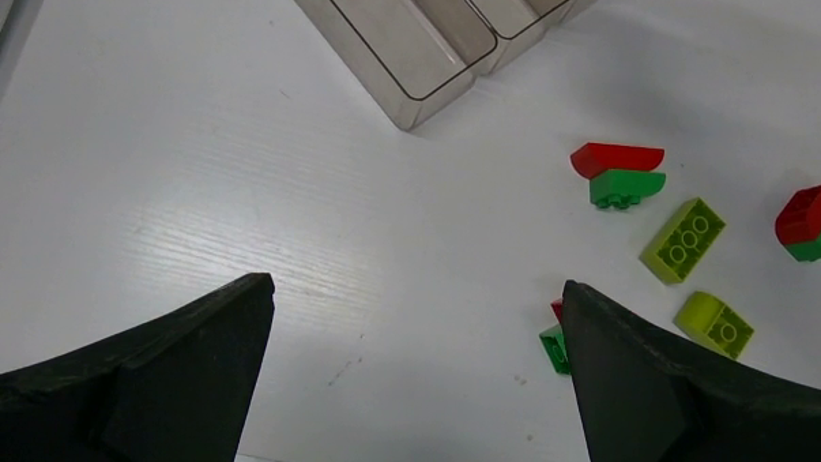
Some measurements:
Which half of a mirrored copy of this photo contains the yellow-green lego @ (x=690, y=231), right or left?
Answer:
Left.
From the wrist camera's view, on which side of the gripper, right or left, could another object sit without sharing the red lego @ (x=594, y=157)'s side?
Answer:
Left.
